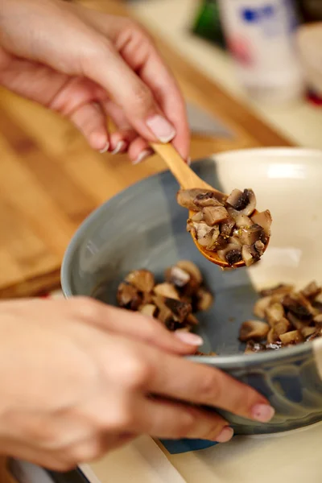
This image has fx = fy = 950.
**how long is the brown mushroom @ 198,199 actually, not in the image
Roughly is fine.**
about 0.03 meters

